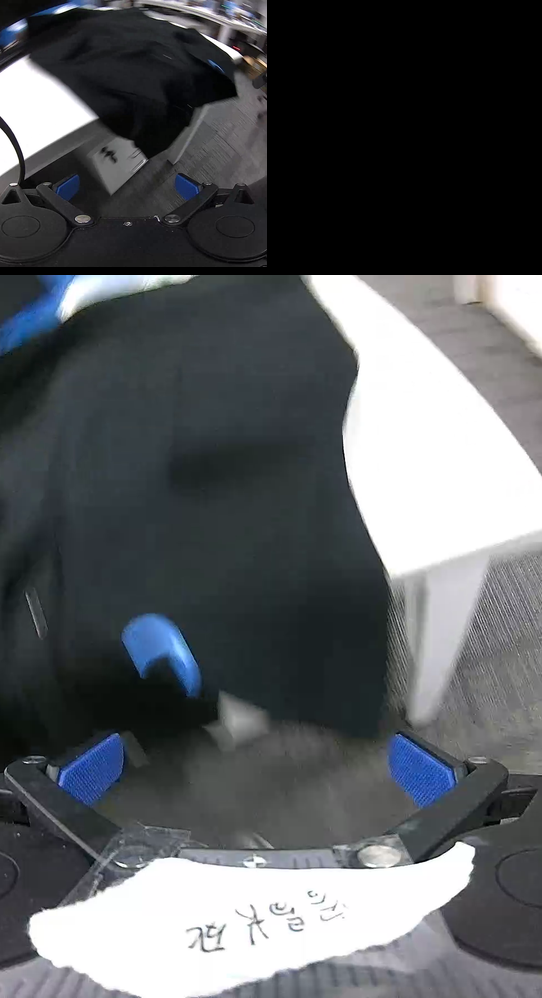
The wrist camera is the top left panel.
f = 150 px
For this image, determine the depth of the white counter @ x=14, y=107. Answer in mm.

194 millimeters

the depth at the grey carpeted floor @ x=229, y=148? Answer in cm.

97.2 centimeters

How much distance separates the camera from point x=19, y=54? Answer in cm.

33.4 centimeters

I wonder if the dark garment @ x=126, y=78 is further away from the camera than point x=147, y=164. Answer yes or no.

No

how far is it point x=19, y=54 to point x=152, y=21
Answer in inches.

17.5 inches

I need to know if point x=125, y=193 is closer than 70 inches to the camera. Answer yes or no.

Yes

